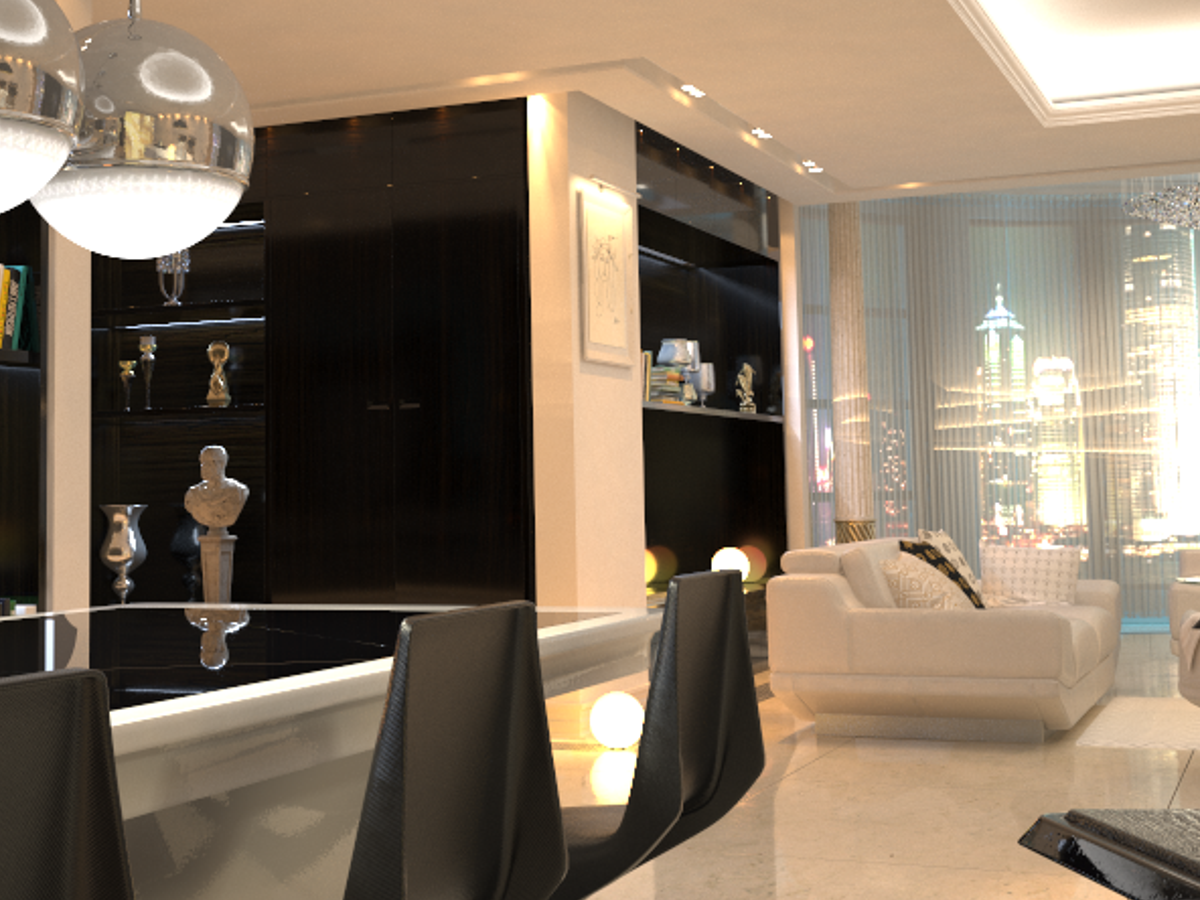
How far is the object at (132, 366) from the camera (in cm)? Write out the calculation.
Endpoints: (151, 335), (146, 408)
Physical size: about 34.7 cm
Size in pixels = sqrt((151 - 146)^2 + (408 - 335)^2) = 73 px
Focal length: about 1800 px
Distance from the camera = focal length * physical size / size in pixels = 1800 * 34.7 / 73 = 855.6 cm
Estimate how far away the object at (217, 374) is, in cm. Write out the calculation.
Endpoints: (218, 340), (218, 409)
Physical size: about 32.0 cm
Size in pixels = 409 - 340 = 69 px
Distance from the camera = focal length * physical size / size in pixels = 1800 * 32.0 / 69 = 834.8 cm
